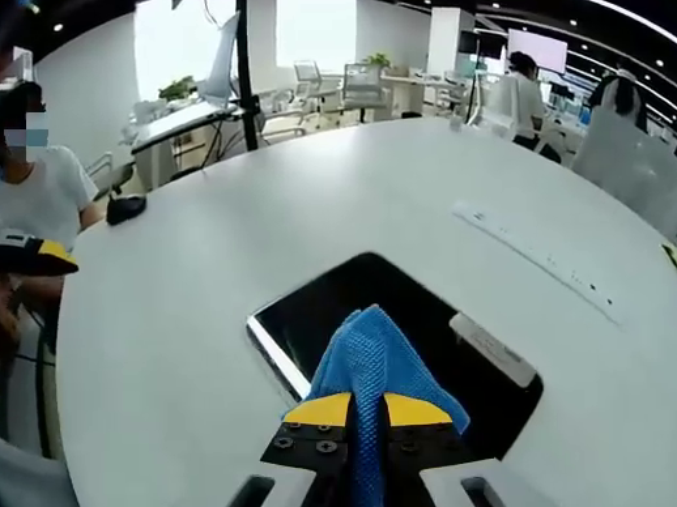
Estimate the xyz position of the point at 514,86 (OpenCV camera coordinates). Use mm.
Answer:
(1176, -1174, 1349)

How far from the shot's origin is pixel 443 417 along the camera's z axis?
0.081m

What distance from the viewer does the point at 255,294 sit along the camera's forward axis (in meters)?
0.280

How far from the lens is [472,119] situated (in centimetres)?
188.6

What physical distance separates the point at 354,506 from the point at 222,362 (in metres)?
0.183

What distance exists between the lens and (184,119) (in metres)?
0.585

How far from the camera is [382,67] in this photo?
10.288 ft

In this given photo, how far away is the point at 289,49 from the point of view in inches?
146.70

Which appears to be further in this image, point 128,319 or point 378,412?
point 128,319

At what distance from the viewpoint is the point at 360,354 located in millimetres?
125

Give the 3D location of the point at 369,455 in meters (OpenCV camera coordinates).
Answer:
(0.011, 0.078, 0.086)

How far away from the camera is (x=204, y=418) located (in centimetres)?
17.6

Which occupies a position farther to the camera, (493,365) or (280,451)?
(493,365)

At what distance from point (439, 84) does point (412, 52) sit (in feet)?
8.313

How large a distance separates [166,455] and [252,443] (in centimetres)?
8.1

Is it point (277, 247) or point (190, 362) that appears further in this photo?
point (277, 247)

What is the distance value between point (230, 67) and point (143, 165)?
1.990m

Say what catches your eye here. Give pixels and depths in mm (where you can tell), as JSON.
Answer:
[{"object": "cloth", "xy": [370, 357], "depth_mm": 124}, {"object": "mirror", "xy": [324, 311]}]
